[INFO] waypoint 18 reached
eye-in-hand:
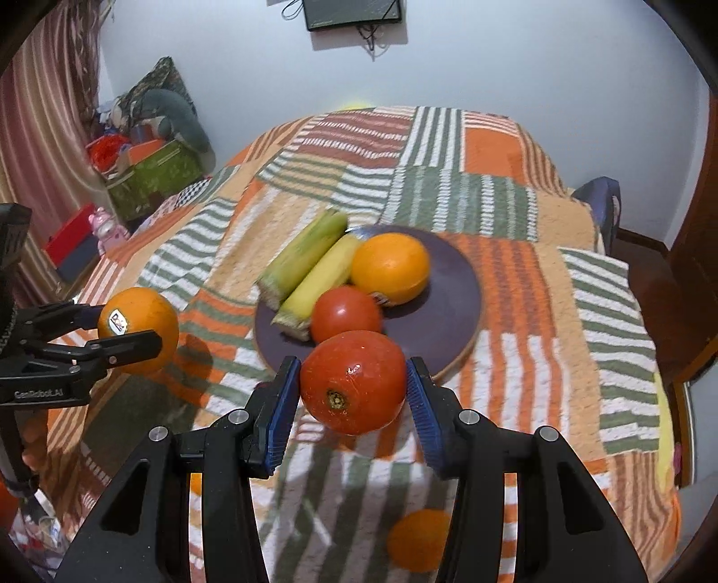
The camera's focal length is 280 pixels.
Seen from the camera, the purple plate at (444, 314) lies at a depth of 200 mm.
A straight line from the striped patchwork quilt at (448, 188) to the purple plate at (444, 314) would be 233 mm long.
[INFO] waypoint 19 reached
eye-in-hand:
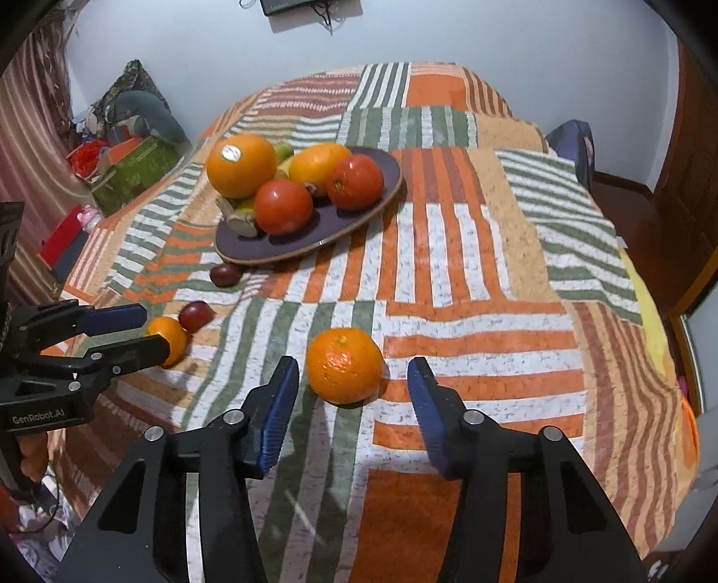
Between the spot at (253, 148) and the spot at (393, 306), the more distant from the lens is the spot at (253, 148).
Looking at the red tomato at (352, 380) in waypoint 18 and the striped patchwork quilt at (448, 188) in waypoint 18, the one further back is the striped patchwork quilt.
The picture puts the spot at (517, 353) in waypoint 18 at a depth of 176 mm.
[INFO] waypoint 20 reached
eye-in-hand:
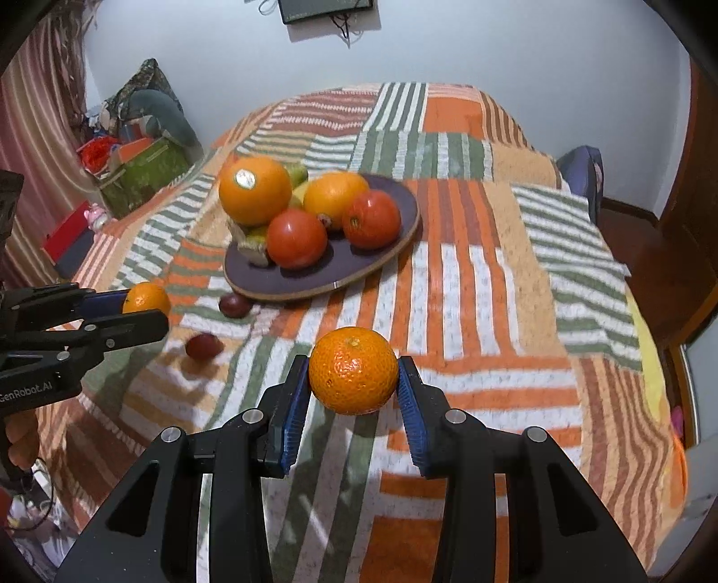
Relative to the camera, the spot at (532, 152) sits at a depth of 339 mm.
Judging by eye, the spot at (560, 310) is 162 mm from the camera.
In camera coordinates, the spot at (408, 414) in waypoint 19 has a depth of 122 mm.
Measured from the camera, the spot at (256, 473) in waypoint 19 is 63 mm away.
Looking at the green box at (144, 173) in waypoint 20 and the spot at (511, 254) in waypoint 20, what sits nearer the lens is the spot at (511, 254) in waypoint 20.
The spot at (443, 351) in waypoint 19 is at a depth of 136 mm.
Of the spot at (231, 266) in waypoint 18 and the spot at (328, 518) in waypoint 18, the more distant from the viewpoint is the spot at (231, 266) in waypoint 18.
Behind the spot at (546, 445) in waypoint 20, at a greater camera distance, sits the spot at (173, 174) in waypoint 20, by 1175 mm.
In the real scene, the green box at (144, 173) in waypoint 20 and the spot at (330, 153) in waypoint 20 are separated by 1288 mm, point to point.
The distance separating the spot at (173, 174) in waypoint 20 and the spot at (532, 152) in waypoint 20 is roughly 1651 mm.
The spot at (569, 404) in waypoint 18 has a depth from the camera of 141 mm.
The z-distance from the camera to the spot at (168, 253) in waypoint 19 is 249 mm.
